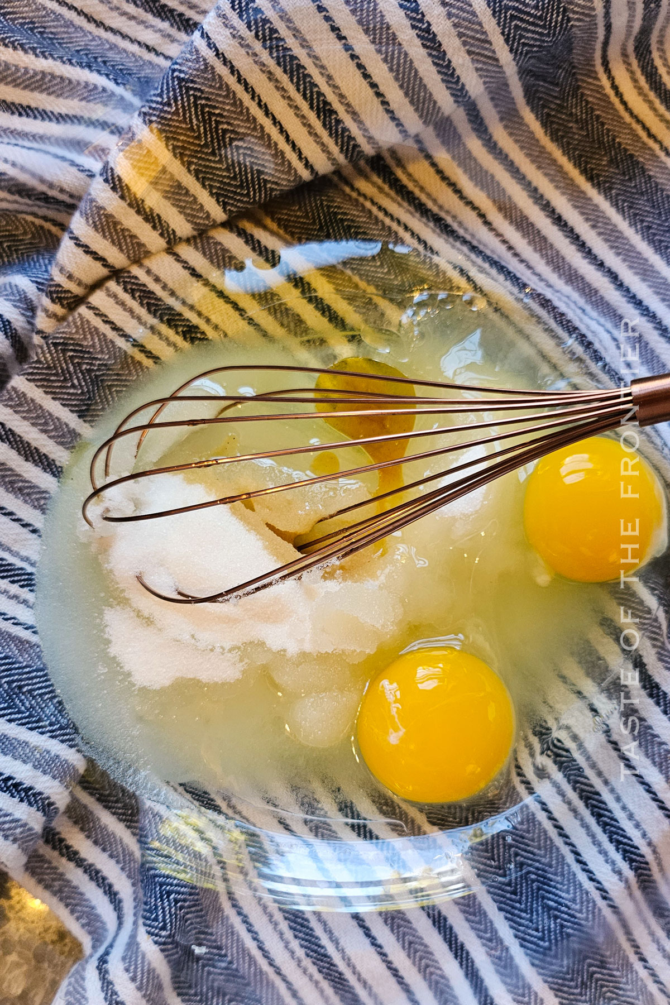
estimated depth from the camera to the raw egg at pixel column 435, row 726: 26.3cm
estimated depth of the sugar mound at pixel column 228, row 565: 26.7cm
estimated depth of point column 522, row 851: 27.6cm
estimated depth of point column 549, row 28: 27.3cm
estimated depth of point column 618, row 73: 28.7cm
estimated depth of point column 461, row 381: 28.8cm
